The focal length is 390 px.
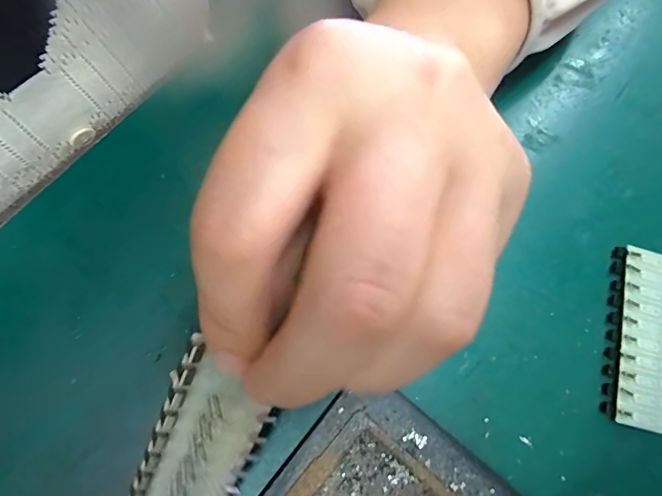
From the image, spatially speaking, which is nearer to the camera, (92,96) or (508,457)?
(508,457)

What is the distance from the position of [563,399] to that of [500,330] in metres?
0.039

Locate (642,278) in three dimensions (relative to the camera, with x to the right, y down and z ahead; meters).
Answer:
(0.145, 0.014, 0.184)

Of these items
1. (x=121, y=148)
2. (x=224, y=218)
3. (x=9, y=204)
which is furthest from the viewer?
(x=9, y=204)

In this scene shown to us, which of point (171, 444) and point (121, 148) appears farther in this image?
point (121, 148)

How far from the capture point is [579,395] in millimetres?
175

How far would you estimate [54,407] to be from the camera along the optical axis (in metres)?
0.173

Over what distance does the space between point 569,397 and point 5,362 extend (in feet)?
0.847

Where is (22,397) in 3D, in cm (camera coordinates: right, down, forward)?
(-14.1, 6.9, 17.4)

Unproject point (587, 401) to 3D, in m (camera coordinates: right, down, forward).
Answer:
(0.113, 0.068, 0.174)

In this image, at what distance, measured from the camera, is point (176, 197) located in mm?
195

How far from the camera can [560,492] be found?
16.4 centimetres

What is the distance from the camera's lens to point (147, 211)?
19.3cm

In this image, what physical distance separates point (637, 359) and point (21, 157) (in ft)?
1.045

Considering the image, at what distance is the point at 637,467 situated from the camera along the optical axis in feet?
0.551

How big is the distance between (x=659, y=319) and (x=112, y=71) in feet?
0.991

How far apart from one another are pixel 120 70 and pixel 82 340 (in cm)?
14.7

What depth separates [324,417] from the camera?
161 mm

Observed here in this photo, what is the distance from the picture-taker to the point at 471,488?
0.155 meters

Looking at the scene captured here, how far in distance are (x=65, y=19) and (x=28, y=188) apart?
9.6 centimetres

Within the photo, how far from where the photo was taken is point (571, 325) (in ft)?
0.602

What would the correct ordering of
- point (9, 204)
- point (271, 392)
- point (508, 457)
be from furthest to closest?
point (9, 204), point (508, 457), point (271, 392)

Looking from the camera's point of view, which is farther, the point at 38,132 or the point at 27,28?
the point at 38,132
